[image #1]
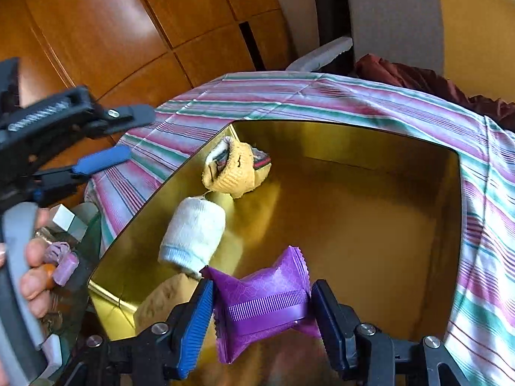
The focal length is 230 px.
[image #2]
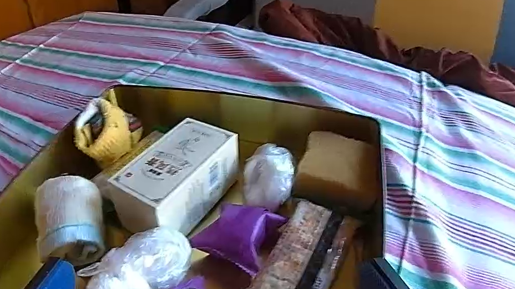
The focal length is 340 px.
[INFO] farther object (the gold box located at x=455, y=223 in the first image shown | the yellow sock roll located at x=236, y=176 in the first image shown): the yellow sock roll
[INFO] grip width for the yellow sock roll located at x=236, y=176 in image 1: 2.5 in
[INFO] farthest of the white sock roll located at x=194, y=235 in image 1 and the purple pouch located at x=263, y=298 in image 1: the white sock roll
